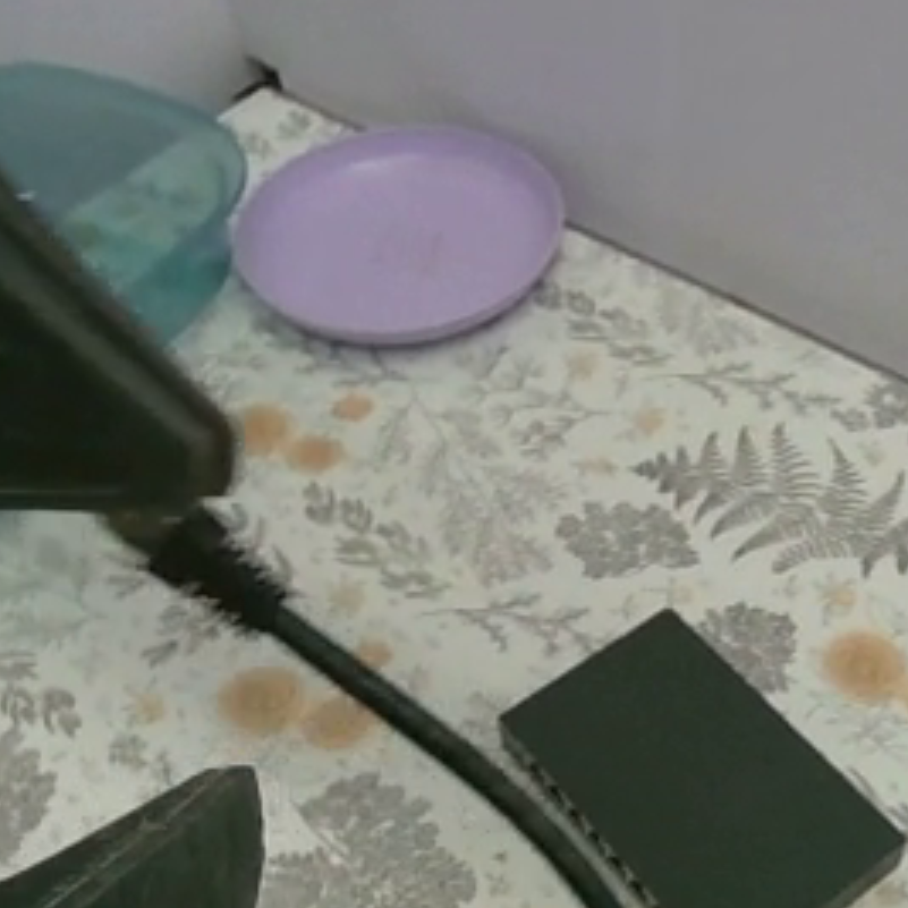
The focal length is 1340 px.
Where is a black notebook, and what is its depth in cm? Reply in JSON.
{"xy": [743, 834], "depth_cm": 56.3}
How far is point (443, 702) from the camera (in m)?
0.633
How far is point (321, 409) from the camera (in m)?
0.751
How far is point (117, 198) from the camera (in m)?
0.860
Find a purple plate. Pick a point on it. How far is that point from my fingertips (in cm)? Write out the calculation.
Where the fingertips would meet: at (614, 799), depth ≈ 14.9 cm
Purple plate: at (409, 236), depth ≈ 83.2 cm
Forward = object depth - fingertip depth = 83.2 - 14.9 = 68.3 cm
Right of the fingertips ≈ -13.4 cm
Down from the fingertips ≈ -26.3 cm
Straight-line distance = sqrt(forward^2 + right^2 + down^2) = sqrt(68.3^2 + (-13.4)^2 + (-26.3)^2) = 74.4 cm
